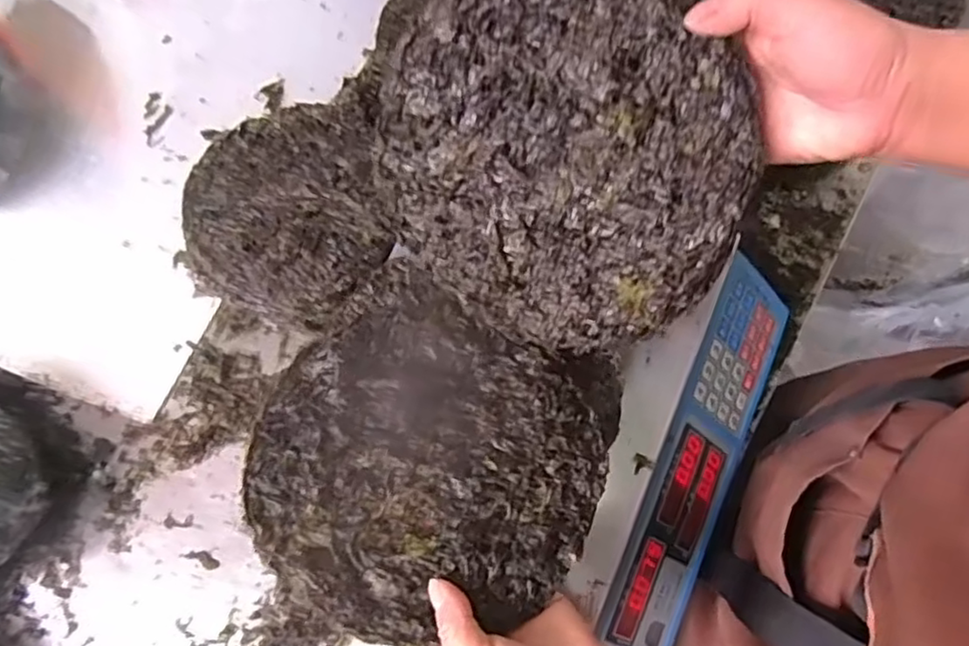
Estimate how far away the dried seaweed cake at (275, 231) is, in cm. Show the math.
Opposite edges: (295, 104), (295, 331)
True span: about 20.7 cm
Span in the image = 331 - 104 = 227 px
Focal length: about 640 px
Depth = focal length * true span / span in the image = 640 * 20.7 / 227 = 58.4 cm
